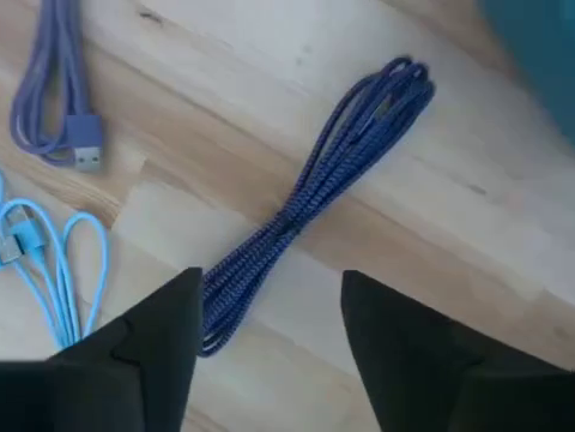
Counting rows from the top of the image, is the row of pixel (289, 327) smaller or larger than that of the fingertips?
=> Larger
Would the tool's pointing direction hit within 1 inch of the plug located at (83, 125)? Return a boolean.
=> False
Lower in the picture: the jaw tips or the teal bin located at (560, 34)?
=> The jaw tips
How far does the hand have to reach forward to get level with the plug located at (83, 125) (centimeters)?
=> Roughly 8.9 centimeters
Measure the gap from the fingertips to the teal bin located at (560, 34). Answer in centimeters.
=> Roughly 11.7 centimeters
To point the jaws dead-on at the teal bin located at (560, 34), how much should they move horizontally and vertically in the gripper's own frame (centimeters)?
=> 8.9 centimeters to the right / 6.6 centimeters up
